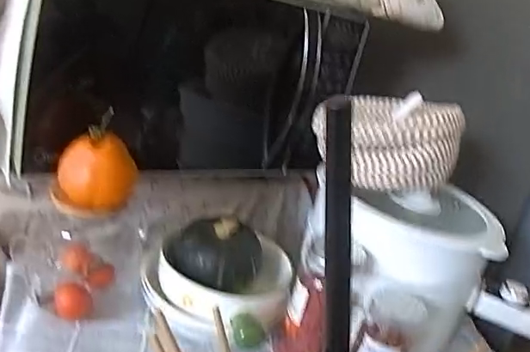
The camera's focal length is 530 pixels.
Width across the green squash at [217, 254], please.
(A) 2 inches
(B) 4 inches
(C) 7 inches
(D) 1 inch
B
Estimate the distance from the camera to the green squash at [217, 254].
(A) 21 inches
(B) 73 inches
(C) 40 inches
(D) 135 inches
A
